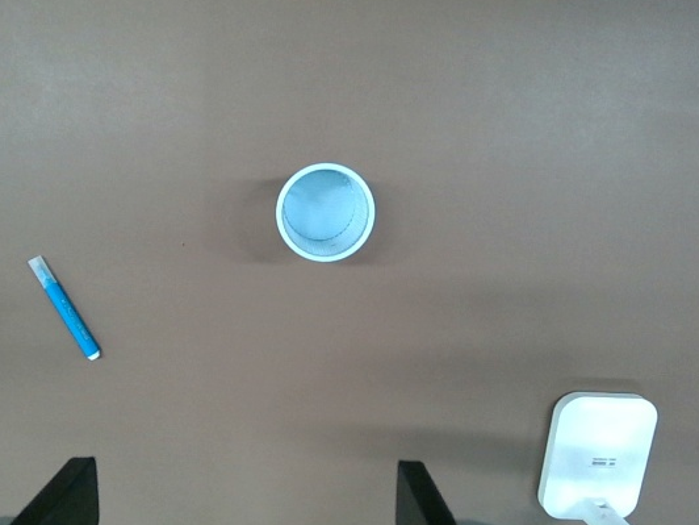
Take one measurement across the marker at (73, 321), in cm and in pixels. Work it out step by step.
Physical size ≈ 13.4 cm
Opposite edges: (33, 257), (96, 358)
Size in pixels = sqrt((96 - 33)^2 + (358 - 257)^2) = 119 px
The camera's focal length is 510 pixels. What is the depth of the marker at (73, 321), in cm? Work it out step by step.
Depth = focal length * physical size / size in pixels = 510 * 13.4 / 119 = 57.4 cm
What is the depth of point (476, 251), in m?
0.571
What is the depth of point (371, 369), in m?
0.603
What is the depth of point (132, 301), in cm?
58.4
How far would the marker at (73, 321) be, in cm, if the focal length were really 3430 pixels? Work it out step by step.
Depth = focal length * physical size / size in pixels = 3430 * 13.4 / 119 = 386.2 cm
